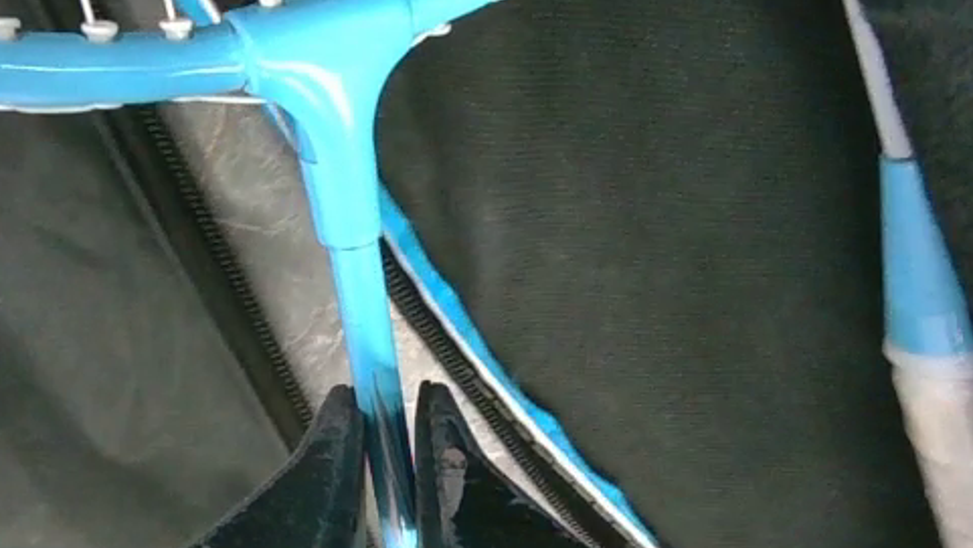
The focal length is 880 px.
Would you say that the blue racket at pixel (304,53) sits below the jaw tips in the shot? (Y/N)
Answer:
N.
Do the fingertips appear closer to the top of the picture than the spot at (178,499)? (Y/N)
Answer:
Y.
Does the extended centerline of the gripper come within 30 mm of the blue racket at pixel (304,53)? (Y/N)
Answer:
N.
